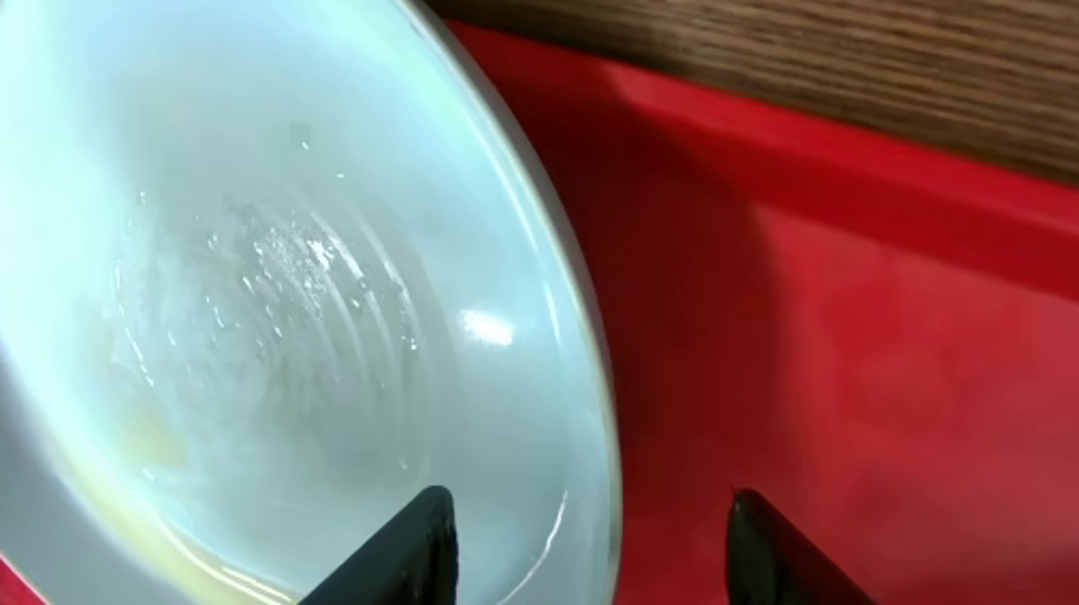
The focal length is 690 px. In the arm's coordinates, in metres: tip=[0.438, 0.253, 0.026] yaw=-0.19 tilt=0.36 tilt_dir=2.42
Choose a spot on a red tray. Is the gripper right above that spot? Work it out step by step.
Red tray: at (941, 346)
Going straight down, the gripper lands at: (646, 418)
Offset right in the picture ≈ 0.046 m
Offset up in the picture ≈ 0.020 m
Picture right, in the arm's axes = (cos(yaw), sin(yaw)) = (cos(-0.19), sin(-0.19)) = (0.982, -0.189)
Picture up, in the arm's axes = (-sin(yaw), cos(yaw)) = (0.189, 0.982)
Move = offset right × picture right + offset up × picture up = 0.046 × (0.982, -0.189) + 0.020 × (0.189, 0.982) = (0.049, 0.011) m
New position = tip + move = (0.438, 0.253) + (0.049, 0.011) = (0.487, 0.264) m
Distance to move = √(0.049² + 0.011²) = 0.050 m
Lined up (within 0.02 m)? 0.050 ≥ 0.02, so no
